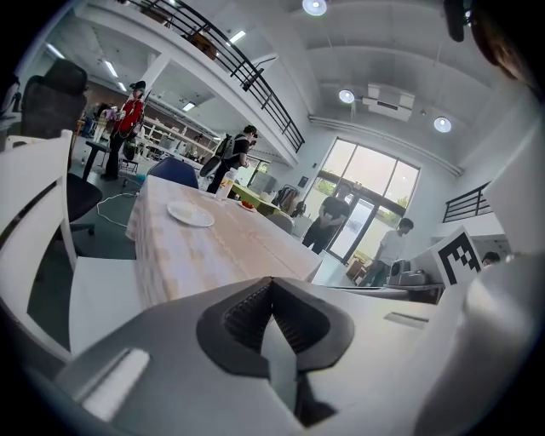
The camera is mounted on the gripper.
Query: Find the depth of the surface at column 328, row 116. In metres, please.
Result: ~4.00 m
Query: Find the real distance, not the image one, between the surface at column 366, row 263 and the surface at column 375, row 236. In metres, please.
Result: ~0.93 m
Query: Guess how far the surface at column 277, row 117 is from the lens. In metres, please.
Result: ~3.50 m
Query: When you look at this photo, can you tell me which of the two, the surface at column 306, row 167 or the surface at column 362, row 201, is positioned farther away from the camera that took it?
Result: The surface at column 306, row 167
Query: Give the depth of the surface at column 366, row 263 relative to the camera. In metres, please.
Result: ~3.32 m
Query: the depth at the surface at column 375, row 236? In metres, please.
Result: ~3.46 m
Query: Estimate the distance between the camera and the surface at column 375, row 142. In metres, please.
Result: ~3.50 m
